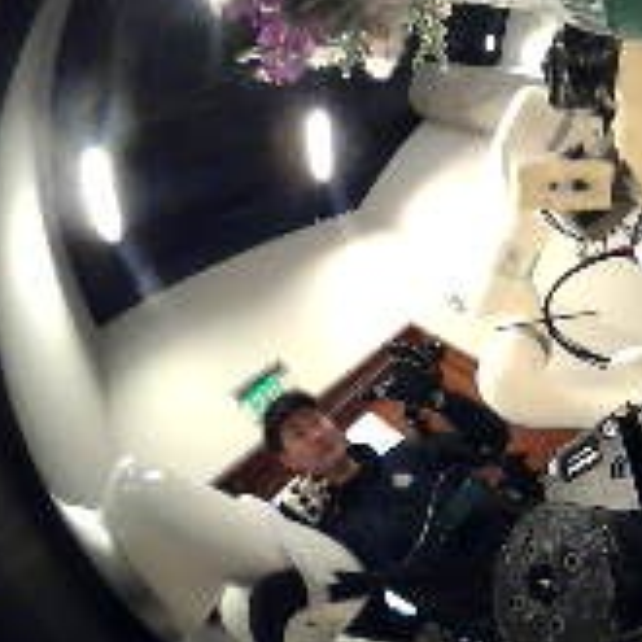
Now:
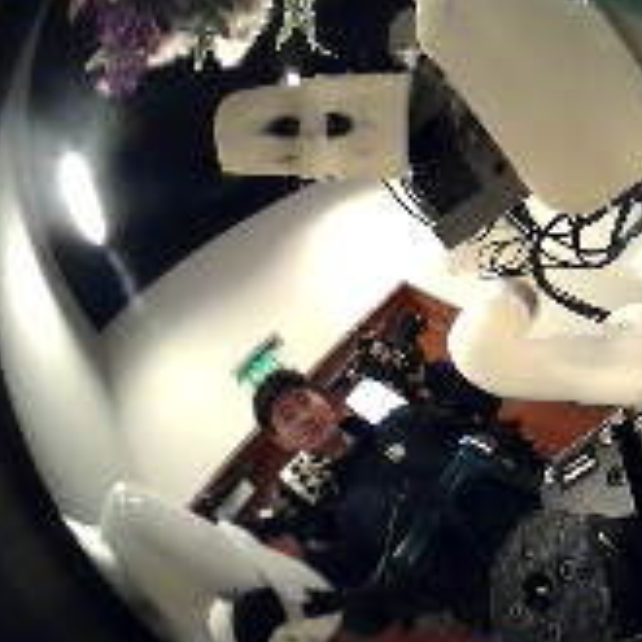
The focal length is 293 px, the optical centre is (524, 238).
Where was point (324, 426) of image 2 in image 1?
[333, 446]
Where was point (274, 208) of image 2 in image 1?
[287, 239]
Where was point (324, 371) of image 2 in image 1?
[327, 402]
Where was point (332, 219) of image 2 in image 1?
[344, 256]
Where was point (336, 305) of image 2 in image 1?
[343, 339]
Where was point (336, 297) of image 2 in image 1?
[343, 331]
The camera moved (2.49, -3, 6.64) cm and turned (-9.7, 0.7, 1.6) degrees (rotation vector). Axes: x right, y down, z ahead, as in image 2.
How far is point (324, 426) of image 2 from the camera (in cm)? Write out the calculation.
Same point in image 1: (333, 446)
Lens distortion: too large to triangulate
Depth by eye: about 53.9 cm
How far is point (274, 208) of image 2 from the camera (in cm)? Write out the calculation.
Same point in image 1: (287, 239)
Lens distortion: too large to triangulate
Depth by eye: about 182.3 cm
